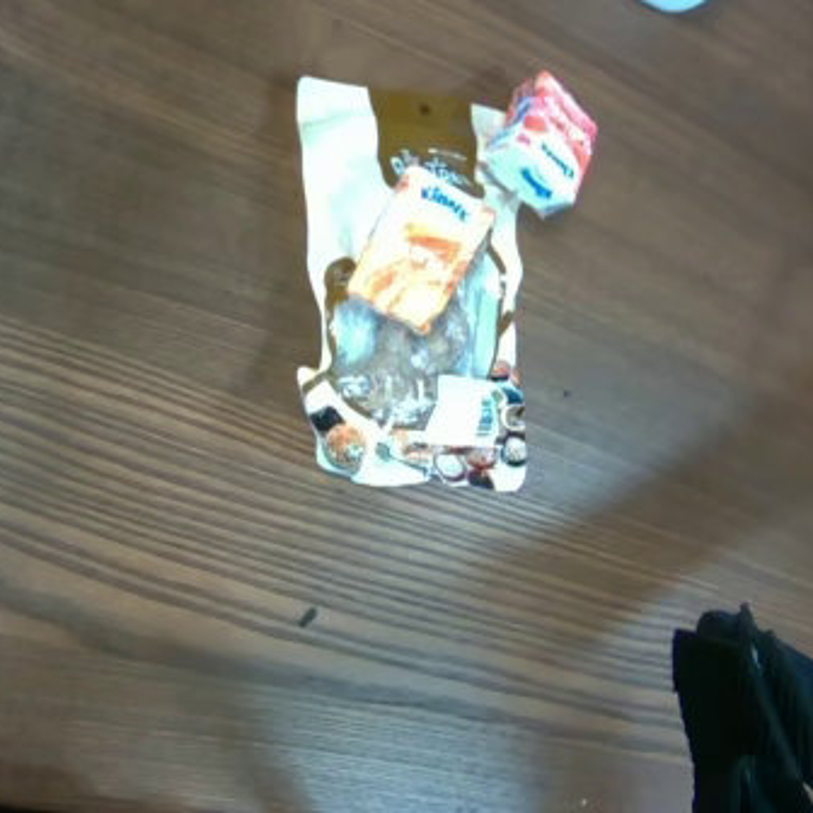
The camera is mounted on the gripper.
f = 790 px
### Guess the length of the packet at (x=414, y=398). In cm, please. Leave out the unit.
22.4

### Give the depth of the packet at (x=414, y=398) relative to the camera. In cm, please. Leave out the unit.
43.4

